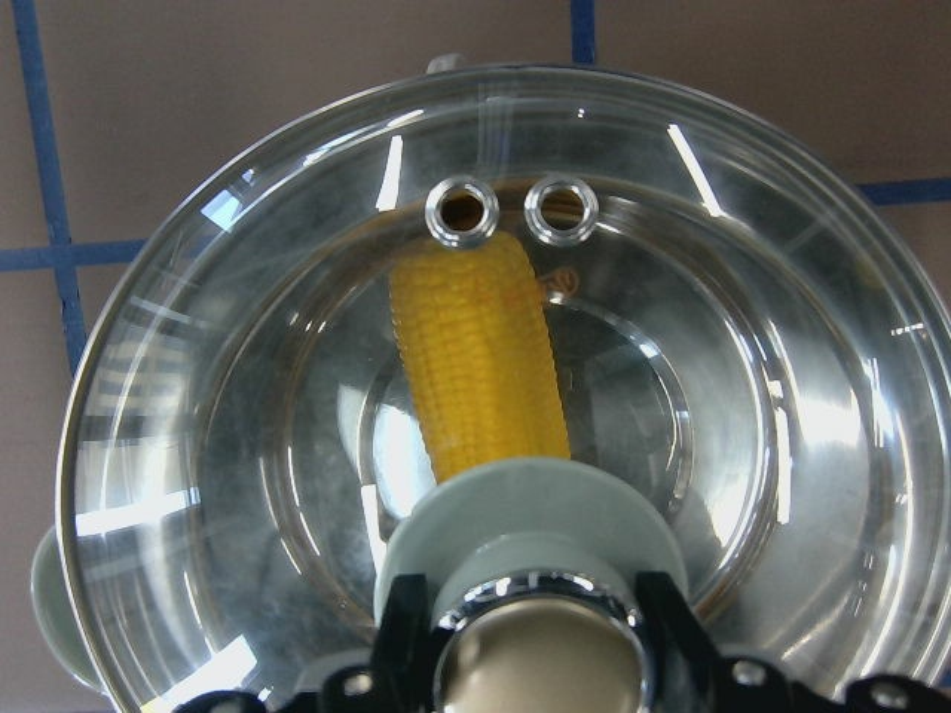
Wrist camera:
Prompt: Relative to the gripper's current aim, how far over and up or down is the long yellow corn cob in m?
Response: Left: 0.014 m; up: 0.058 m

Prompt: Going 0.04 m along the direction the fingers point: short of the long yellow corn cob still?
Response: Yes

